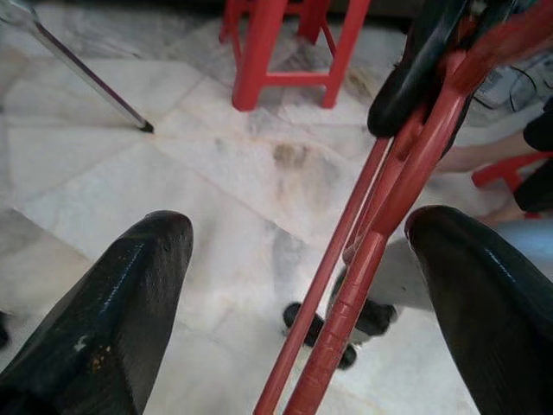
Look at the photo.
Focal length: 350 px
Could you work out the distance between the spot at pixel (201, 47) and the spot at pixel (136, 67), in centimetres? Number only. 21.5
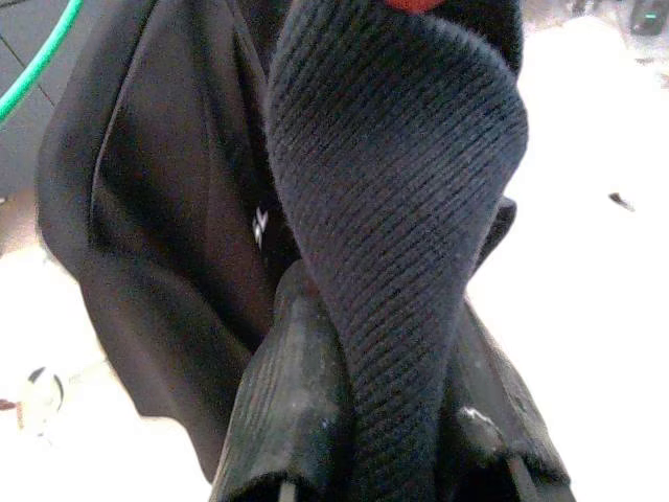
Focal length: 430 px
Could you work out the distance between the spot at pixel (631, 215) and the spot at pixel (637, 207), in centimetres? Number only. 2.9
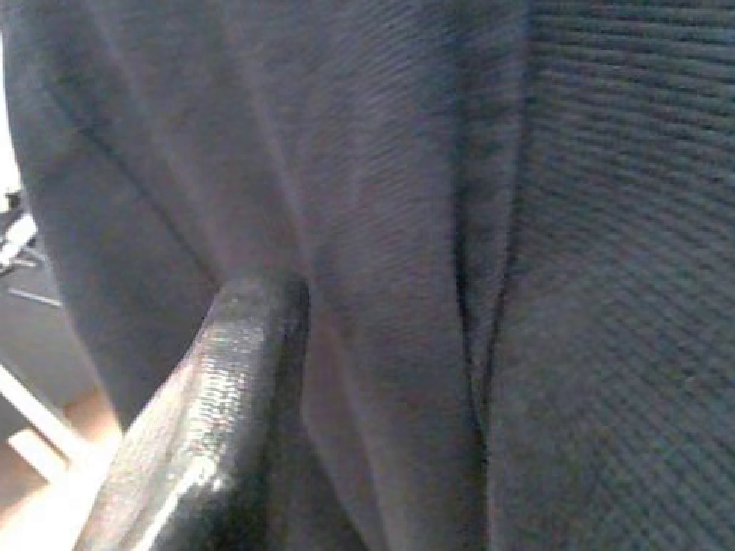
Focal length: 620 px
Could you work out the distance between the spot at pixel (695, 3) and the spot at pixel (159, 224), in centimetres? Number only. 13.2
